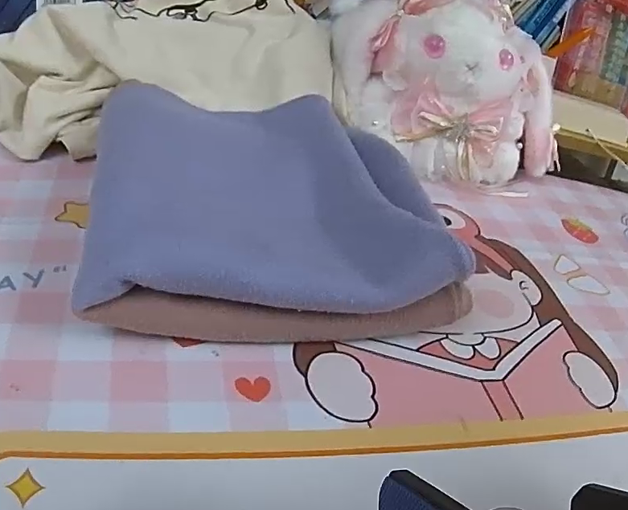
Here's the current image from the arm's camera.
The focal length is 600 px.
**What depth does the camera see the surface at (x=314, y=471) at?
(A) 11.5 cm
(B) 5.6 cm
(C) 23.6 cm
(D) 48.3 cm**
C

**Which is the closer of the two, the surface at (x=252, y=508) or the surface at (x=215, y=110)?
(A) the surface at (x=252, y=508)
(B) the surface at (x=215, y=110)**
A

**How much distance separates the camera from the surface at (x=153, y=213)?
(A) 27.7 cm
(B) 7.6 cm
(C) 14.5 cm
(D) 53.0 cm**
A

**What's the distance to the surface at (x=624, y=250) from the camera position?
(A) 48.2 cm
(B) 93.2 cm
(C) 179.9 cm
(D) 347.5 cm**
A

